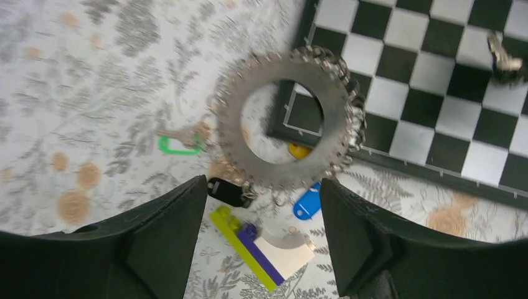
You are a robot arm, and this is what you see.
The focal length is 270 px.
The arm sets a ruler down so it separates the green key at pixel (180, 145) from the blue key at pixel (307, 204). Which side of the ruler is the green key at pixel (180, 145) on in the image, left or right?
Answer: left
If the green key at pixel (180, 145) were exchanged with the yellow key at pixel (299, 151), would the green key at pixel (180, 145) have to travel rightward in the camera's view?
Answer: yes
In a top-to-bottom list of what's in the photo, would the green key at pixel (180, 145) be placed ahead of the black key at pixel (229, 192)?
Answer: yes
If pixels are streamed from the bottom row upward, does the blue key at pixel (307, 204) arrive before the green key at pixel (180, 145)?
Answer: yes
